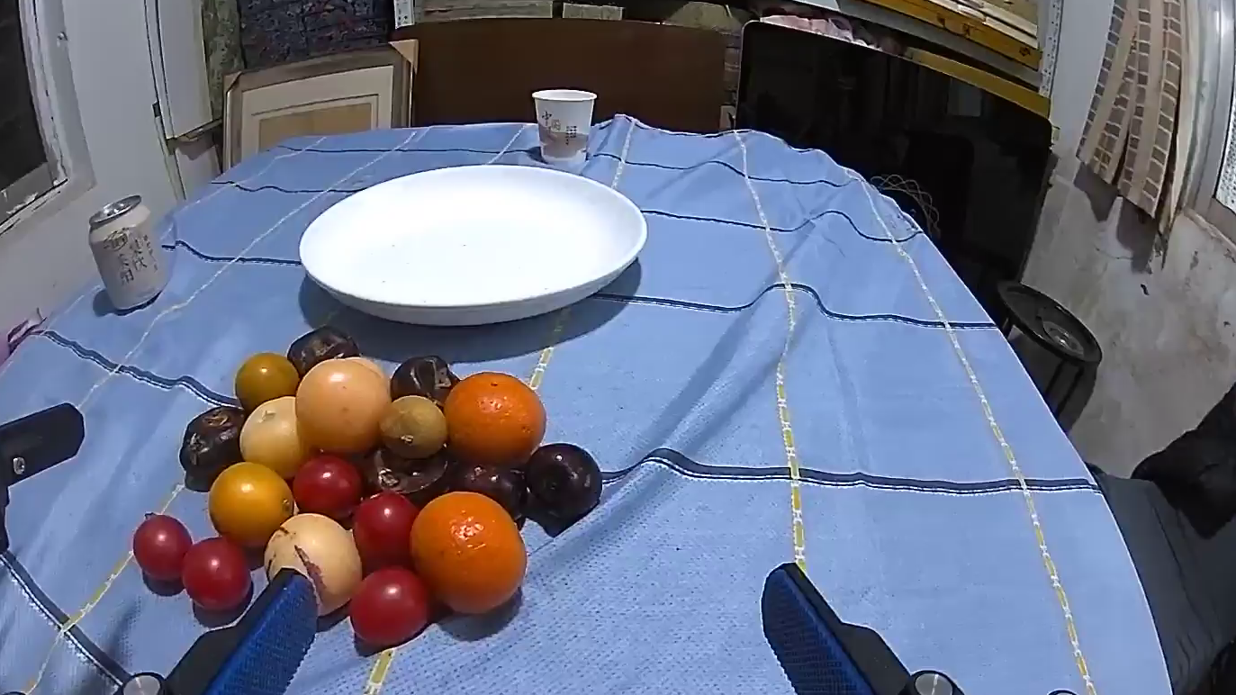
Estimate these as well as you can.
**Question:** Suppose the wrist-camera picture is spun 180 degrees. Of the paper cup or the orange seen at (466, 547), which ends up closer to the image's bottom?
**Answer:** The paper cup.

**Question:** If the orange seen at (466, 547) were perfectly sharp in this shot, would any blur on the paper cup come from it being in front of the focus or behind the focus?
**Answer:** Behind the focus.

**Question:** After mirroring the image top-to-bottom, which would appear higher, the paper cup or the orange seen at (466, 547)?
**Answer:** The orange.

